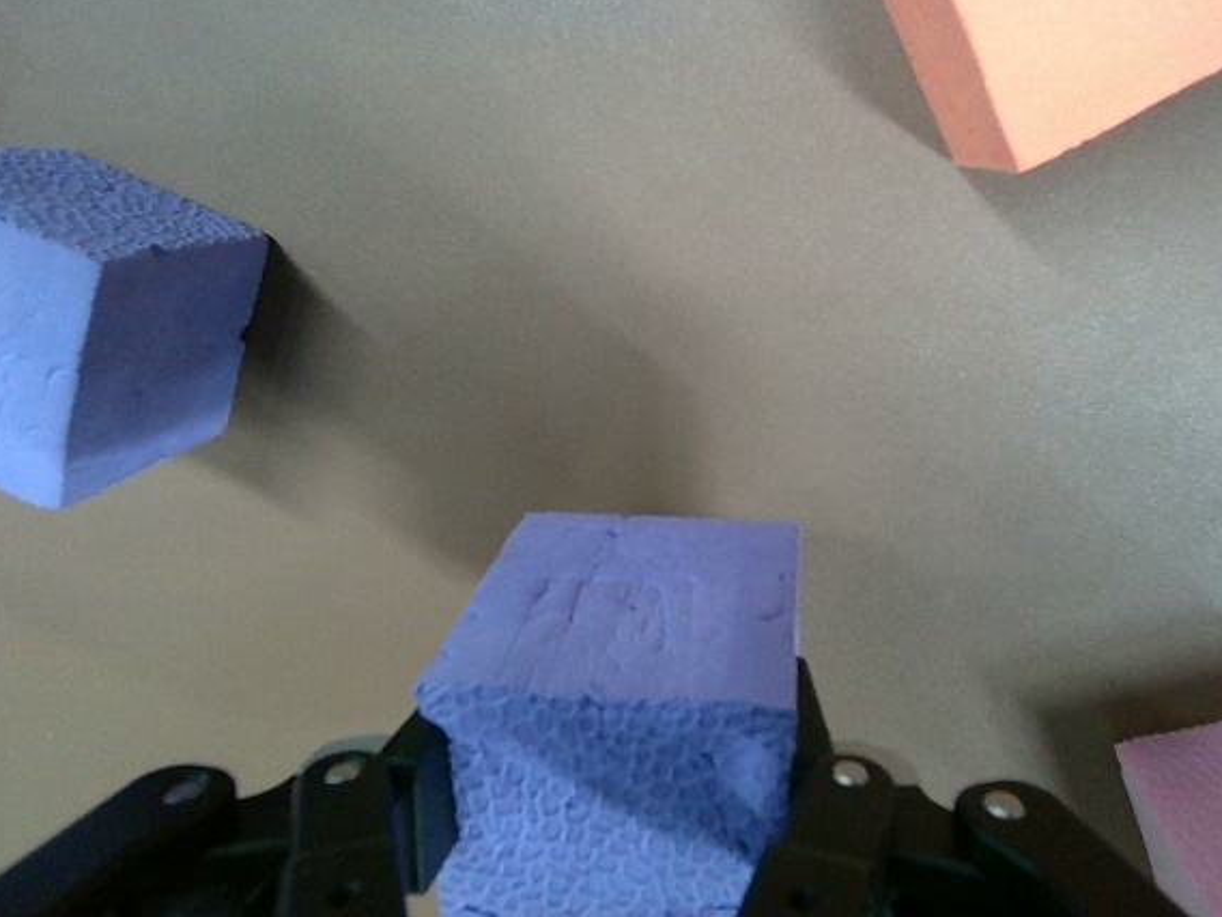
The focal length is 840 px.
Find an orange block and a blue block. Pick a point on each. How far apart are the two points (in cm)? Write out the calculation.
Orange block: at (1055, 7), depth ≈ 12.8 cm
Blue block: at (123, 287), depth ≈ 17.0 cm
Gap across the image ≈ 17.7 cm
Depth gap = 17.0 - 12.8 = 4.2 cm
Straight-line distance = √(gap across the image² + depth gap²) = √(17.7² + 4.2²) = 18.2 cm
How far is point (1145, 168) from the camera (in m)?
0.186
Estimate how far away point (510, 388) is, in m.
0.220
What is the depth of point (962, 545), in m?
0.219
